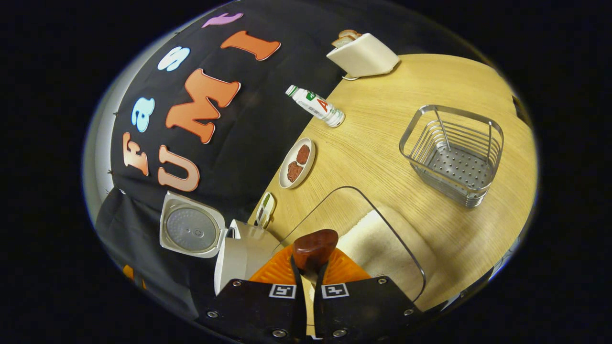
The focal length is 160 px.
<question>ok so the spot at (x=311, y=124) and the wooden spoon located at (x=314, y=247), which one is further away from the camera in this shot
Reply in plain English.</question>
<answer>Given the spot at (x=311, y=124) and the wooden spoon located at (x=314, y=247), the farther one from the lens is the spot at (x=311, y=124).</answer>
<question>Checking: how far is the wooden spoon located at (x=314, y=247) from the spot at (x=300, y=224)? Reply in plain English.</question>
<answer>The distance from the wooden spoon located at (x=314, y=247) to the spot at (x=300, y=224) is 29.5 cm.</answer>
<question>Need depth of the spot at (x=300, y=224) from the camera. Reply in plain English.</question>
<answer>The estimated depth of the spot at (x=300, y=224) from the camera is 36.6 cm.</answer>
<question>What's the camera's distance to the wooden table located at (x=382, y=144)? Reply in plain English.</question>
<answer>The distance between the lens and the wooden table located at (x=382, y=144) is 25.4 cm.</answer>
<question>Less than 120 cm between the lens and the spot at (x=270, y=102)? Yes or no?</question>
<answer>Yes.</answer>
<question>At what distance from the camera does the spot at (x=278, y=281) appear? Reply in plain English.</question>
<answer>Looking through the camera, the spot at (x=278, y=281) is about 7.0 cm away.</answer>
